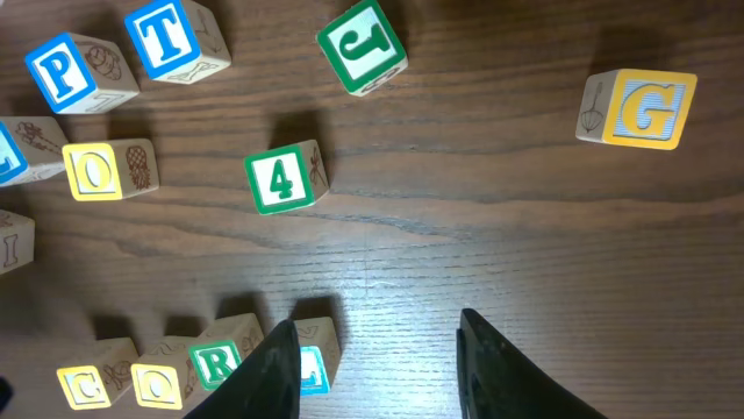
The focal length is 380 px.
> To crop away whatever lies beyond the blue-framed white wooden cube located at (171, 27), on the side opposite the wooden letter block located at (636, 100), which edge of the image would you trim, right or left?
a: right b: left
b: left
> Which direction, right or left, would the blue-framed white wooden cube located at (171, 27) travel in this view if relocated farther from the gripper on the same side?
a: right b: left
b: left
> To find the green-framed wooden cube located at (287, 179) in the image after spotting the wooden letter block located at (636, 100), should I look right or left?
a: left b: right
a: left
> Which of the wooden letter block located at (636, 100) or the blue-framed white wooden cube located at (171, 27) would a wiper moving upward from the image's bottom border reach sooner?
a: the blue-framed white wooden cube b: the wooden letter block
b: the wooden letter block
